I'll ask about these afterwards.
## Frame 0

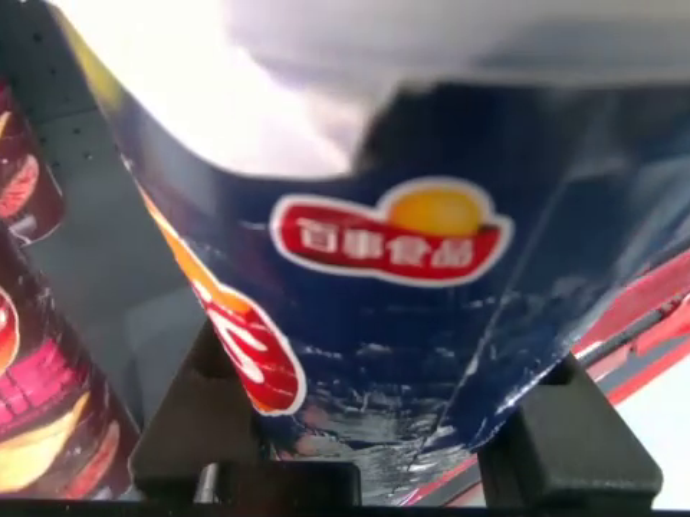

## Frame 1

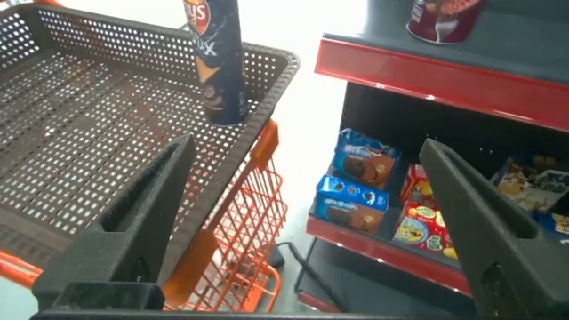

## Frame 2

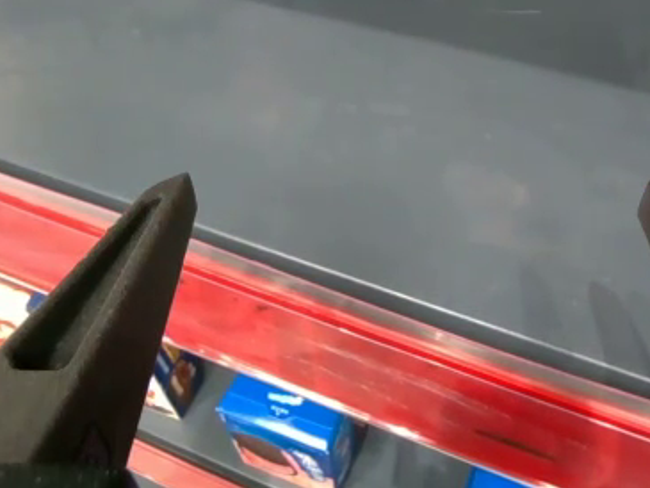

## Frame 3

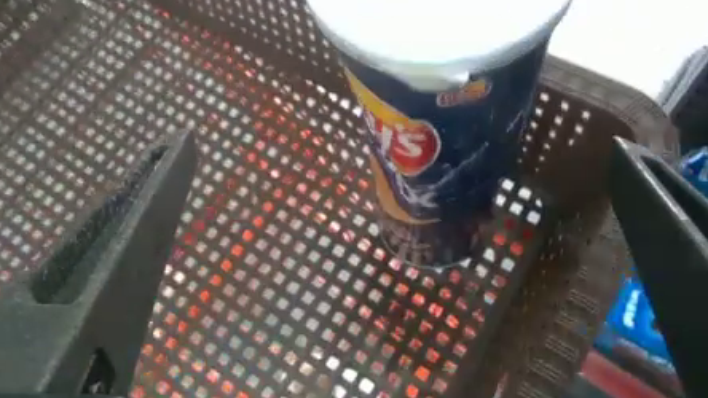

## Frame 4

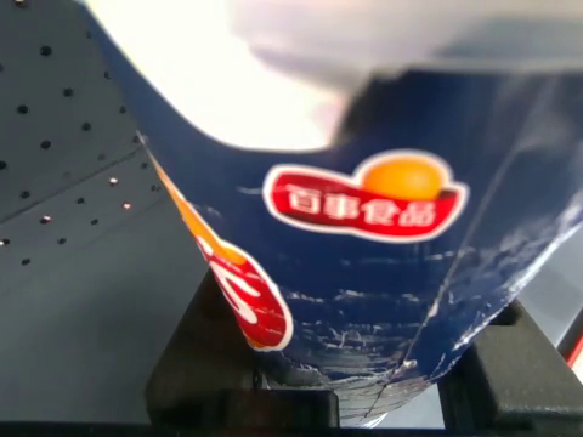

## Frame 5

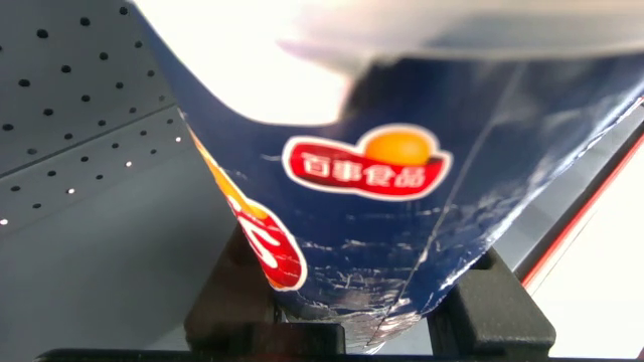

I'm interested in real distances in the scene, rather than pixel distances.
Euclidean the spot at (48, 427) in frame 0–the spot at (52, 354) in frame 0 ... 3.0 cm
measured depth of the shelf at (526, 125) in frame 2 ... 22.0 cm
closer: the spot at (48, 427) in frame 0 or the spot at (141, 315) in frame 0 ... the spot at (48, 427) in frame 0
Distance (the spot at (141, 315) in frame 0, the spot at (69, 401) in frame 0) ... 13.5 cm
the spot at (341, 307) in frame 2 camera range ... 18.0 cm
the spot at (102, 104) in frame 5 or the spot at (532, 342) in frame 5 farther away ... the spot at (102, 104) in frame 5
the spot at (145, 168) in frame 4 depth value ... 31.2 cm
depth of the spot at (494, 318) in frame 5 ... 6.7 cm
